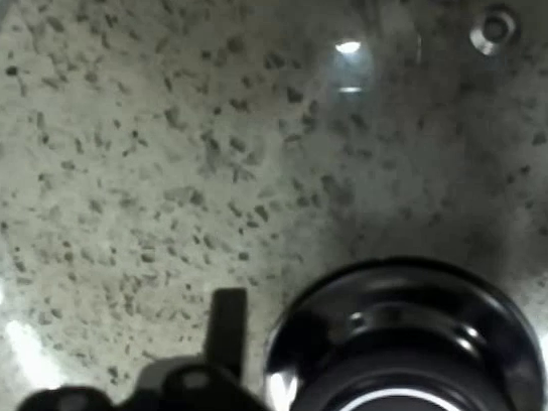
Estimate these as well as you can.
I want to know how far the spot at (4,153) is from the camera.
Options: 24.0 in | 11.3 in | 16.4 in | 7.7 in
7.7 in

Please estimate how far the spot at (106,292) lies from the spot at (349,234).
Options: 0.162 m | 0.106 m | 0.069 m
0.069 m

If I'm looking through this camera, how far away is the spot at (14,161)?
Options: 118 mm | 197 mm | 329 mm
197 mm

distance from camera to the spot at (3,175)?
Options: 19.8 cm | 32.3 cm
19.8 cm

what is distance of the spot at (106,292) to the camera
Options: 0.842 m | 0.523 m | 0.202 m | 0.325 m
0.202 m

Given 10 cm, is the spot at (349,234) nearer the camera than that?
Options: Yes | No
No

